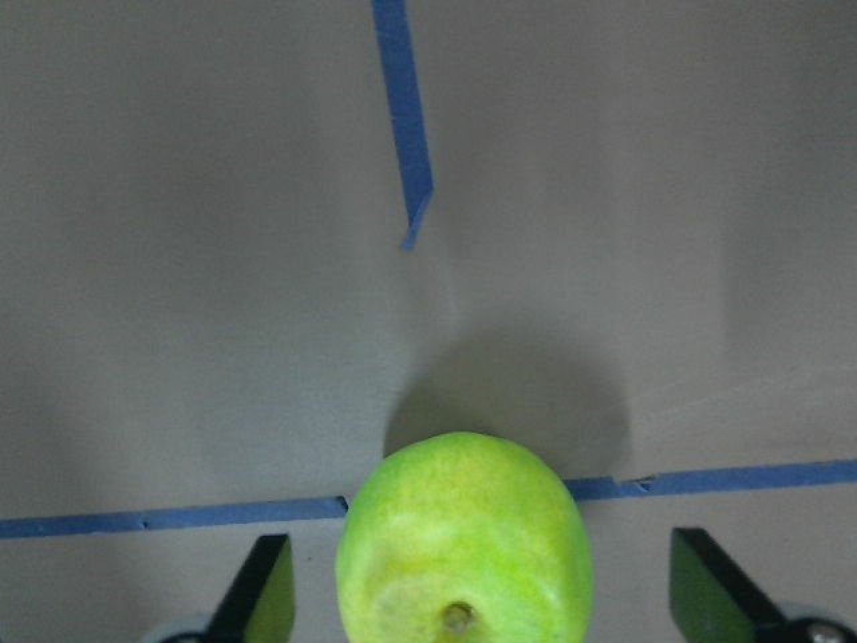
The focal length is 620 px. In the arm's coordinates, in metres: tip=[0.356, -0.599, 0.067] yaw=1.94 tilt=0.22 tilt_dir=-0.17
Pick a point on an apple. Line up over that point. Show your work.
Apple: pixel (465, 544)
Spot straight below the gripper: (480, 498)
Error right in the image ~ -0.004 m
Error up in the image ~ -0.010 m
Image right, in the arm's axes = (cos(yaw), sin(yaw)) = (cos(1.94), sin(1.94)) = (-0.361, 0.933)
Image up, in the arm's axes = (-sin(yaw), cos(yaw)) = (-0.933, -0.361)
Move = error right * image right + error up * image up = -0.004 * (-0.361, 0.933) + (-0.010) * (-0.933, -0.361) = (0.011, 0.000) m
Target = tip + move = (0.356, -0.599) + (0.011, 0.000) = (0.367, -0.599) m
Length of the move = sqrt(0.011**2 + 0.000**2) = 0.011 m
Lined up to begin with (within 0.02 m)? 0.011 < 0.02, so yes
